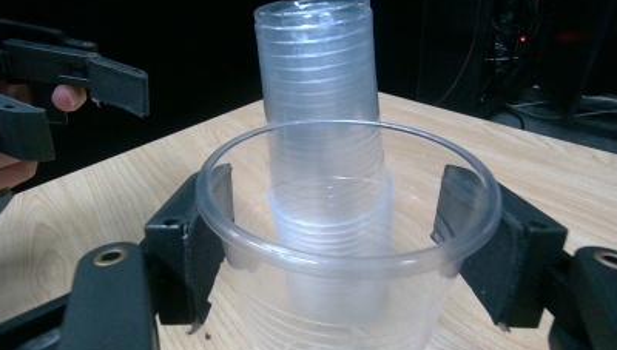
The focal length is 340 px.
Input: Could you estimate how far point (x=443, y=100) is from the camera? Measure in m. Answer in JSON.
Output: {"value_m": 1.393}
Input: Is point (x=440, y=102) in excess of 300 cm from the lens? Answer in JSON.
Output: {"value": false}
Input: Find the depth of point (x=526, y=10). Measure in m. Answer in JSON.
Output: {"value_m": 1.528}
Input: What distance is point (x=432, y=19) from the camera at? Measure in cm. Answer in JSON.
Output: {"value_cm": 126.5}
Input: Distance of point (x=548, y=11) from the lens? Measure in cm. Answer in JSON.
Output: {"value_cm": 154.5}
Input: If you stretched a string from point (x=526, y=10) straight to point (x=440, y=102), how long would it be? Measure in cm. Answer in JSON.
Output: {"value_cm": 64.0}
